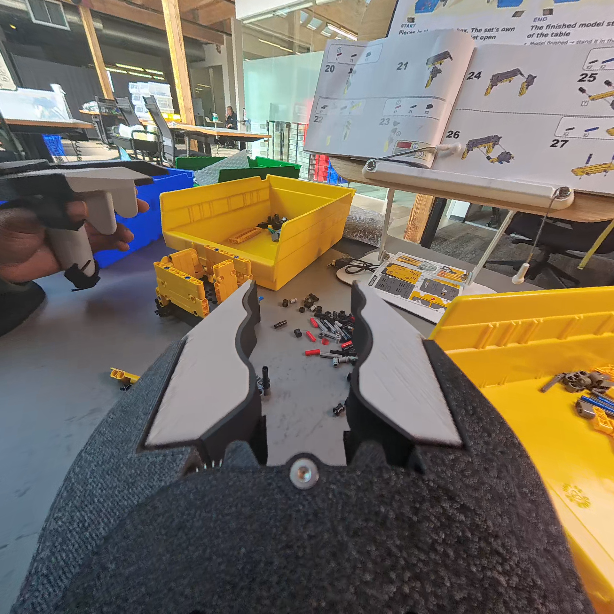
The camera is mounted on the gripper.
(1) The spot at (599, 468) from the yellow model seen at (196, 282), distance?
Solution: about 14.1 inches
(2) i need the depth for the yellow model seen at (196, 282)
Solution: about 9.5 inches
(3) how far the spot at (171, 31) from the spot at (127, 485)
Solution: about 247.7 inches
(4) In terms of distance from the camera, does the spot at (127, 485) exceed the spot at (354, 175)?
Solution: no
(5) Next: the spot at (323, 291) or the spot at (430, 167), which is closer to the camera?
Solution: the spot at (430, 167)
